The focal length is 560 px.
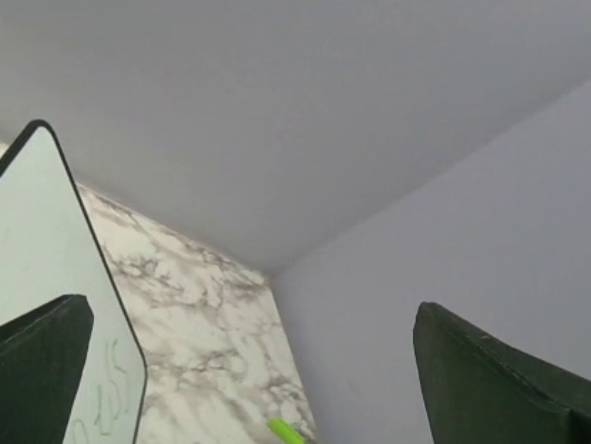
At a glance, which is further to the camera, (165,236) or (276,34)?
(165,236)

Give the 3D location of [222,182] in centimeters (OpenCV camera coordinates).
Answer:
(-10.7, -5.7, 81.9)

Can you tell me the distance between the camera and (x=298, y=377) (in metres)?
0.939

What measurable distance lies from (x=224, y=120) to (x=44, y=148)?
33.4 cm

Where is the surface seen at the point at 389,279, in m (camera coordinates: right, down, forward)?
(0.159, 0.099, 0.954)

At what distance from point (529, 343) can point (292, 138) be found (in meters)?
0.446

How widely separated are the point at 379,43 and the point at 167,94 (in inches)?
10.61

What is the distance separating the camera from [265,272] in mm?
1058

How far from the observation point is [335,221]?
3.266 feet

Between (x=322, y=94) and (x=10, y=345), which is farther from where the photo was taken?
(x=322, y=94)

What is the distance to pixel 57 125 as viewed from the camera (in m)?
0.647

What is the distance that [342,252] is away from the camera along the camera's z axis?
102.0cm

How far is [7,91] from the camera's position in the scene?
1.944ft

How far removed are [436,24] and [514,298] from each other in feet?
1.336

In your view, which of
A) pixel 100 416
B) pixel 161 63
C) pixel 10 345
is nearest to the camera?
pixel 10 345

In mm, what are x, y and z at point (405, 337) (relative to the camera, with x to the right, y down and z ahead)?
(176, 188, 901)

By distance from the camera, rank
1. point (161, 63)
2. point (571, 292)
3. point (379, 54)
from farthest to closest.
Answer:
1. point (571, 292)
2. point (379, 54)
3. point (161, 63)

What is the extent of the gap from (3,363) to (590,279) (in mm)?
836

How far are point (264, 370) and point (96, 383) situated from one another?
1.440 feet

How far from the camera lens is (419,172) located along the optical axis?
3.139ft

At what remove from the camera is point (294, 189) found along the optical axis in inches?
34.86

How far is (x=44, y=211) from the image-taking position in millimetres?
398
